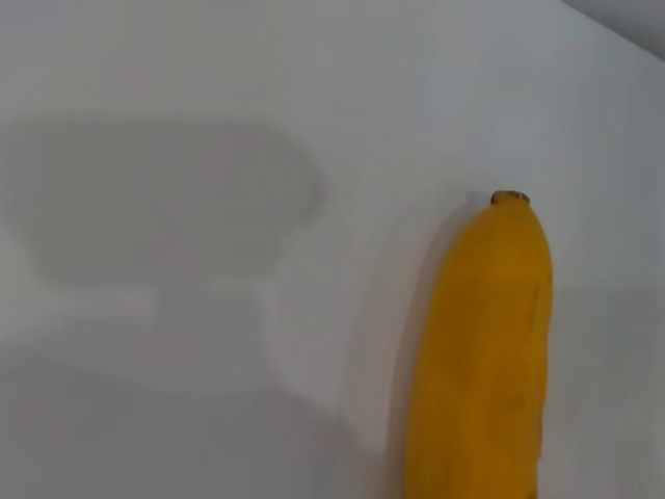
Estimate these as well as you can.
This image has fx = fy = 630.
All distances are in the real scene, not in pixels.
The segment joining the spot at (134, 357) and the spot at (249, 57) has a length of 10.9 centimetres.
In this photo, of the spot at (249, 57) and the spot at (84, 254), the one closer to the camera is the spot at (84, 254).
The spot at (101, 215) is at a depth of 19.3 centimetres.
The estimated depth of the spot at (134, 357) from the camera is 19.3 centimetres.
